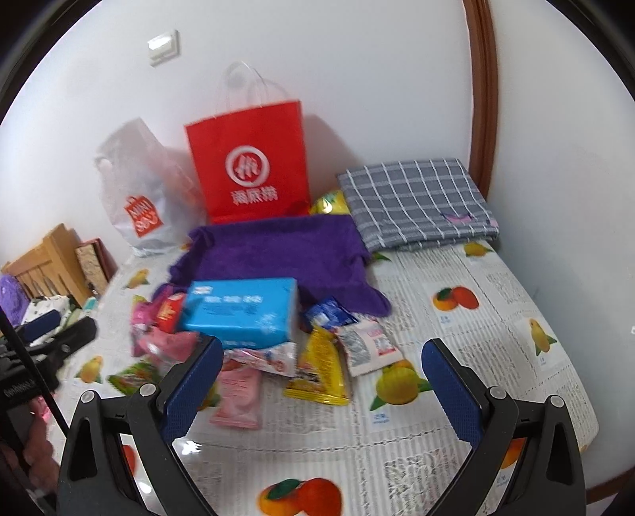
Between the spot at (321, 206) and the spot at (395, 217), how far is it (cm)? 15.7
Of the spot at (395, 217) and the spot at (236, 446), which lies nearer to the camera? spot at (236, 446)
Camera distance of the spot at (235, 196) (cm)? 47.4
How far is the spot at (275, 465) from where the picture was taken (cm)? 18.5
